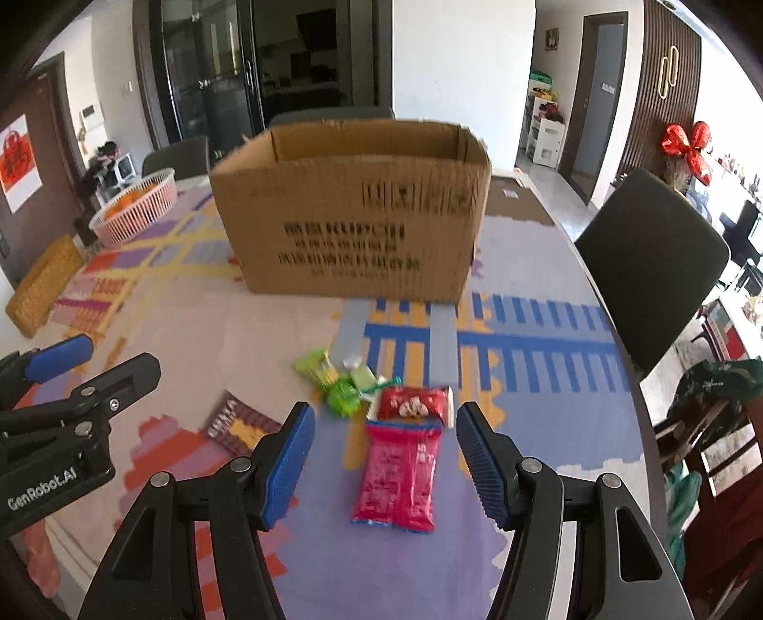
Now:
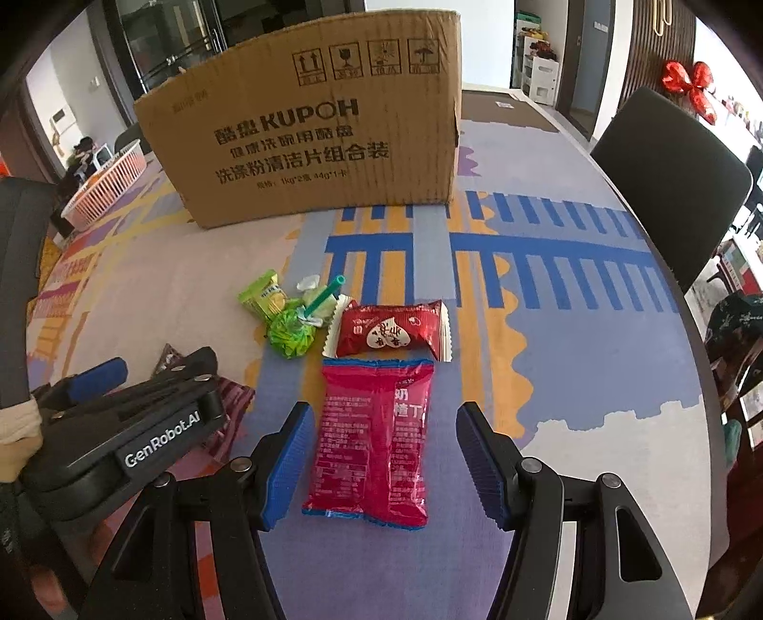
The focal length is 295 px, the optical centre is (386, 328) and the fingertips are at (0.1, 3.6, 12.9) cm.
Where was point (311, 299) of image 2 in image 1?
[358, 377]
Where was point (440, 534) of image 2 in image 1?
[442, 539]
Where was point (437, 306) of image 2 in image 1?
[446, 390]
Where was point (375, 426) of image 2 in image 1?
[404, 467]
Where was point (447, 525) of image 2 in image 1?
[447, 533]
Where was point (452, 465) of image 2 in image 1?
[452, 492]
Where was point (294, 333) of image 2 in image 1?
[349, 401]
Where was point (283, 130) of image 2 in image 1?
[342, 236]
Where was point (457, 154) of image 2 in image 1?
[470, 271]
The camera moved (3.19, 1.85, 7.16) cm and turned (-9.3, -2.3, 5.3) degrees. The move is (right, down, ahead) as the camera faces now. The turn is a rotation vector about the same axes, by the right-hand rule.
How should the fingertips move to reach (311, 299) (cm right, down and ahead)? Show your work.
Same point in image 1: (358, 377)
Lens distortion: small
Without the rotation = (358, 377) rotated by (9.3, 2.3, -5.3) degrees = (373, 330)
Disparity in x = 373 - 311 = 62 px
Pixels from centre = 373 - 386 = -13 px
Depth = (focal length * move right - pixels from centre * move ahead) / disparity = (295 * 3.19 - (-13) * 7.16) / 62 = (941.05 - (-93.08)) / 62 = 1034.13 / 62 = 16.7 cm
Right of the camera = (x - centre x) * depth / focal length = (311 - 386) * 16.7 / 295 = -4.2 cm
Down from the camera = (y - centre y) * depth / focal length = (299 - 328) * 16.7 / 295 = -1.6 cm
Offset = (right, down, depth) - fingertips = (-4.2, -1.6, 16.7) - (0.1, 3.6, 12.9) = (-4.3, -5.2, 3.8) cm
Between the fingers? no
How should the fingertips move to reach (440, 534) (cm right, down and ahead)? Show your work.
Same point in image 1: (442, 539)
Lens distortion: too large to triangulate
Depth by eye: about 10.9 cm
Right of the camera: about 2.5 cm
Down from the camera: about 9.4 cm
Offset = (right, down, depth) - fingertips = (2.5, 9.4, 10.9) - (0.1, 3.6, 12.9) = (2.4, 5.8, -2.0) cm
Between the fingers? no
